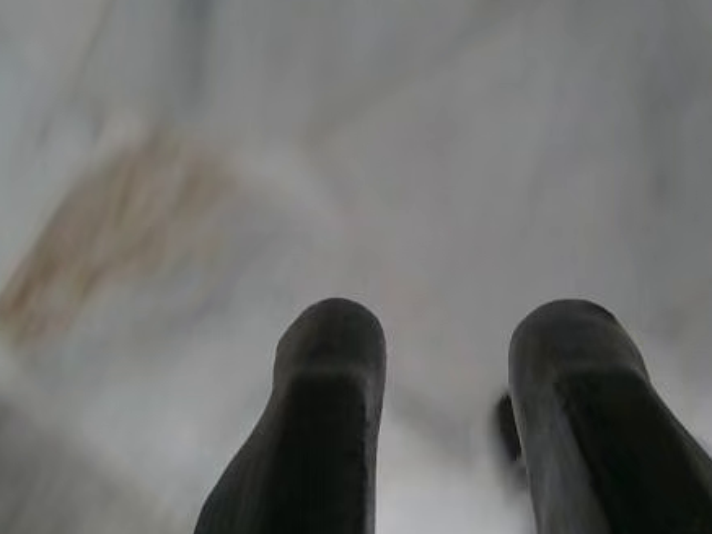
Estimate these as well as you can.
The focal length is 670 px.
Depth of the point at column 62, row 292 from the viewer? Tell me briefly. Along the camera's viewing axis, the point at column 62, row 292 is 0.660 metres out.
Guess how far the point at column 46, row 342 is from the lens. Tell me briefly. In camera coordinates, the point at column 46, row 342 has a depth of 0.660 metres.
What's the depth of the point at column 341, row 20 in this frame? Tell me briefly. The point at column 341, row 20 is at a depth of 0.629 metres.
